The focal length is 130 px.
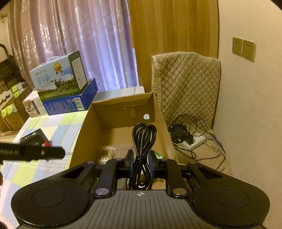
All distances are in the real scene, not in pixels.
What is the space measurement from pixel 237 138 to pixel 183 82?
1.452 feet

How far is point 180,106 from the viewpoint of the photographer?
0.777 metres

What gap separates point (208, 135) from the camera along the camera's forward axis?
32.27 inches

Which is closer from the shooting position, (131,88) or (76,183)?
(76,183)

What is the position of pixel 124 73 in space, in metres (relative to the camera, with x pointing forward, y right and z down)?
(1.500, -0.194, -0.583)

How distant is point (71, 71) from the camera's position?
0.504 meters

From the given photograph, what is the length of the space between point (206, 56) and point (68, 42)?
1.478m

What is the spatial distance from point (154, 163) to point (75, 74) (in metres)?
0.592

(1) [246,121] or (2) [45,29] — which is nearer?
(1) [246,121]

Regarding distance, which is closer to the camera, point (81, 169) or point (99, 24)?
point (81, 169)

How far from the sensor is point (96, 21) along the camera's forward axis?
1102 millimetres

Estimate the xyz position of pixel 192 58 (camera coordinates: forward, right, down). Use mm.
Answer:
(624, 286, -350)

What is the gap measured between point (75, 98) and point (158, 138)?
1.448 ft

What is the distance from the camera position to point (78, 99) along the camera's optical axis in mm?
596

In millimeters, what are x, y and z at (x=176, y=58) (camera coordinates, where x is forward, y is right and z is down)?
(628, 193, -342)

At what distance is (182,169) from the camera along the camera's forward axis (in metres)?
0.086

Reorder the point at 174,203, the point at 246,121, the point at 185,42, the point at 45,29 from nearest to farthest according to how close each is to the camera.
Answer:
the point at 174,203 < the point at 246,121 < the point at 185,42 < the point at 45,29

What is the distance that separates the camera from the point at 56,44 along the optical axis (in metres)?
1.179

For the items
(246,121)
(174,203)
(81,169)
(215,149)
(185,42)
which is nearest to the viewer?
(174,203)

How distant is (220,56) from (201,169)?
2.663 feet

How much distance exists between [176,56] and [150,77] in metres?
0.200

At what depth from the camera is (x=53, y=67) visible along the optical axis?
480 millimetres

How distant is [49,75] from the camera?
0.504 metres
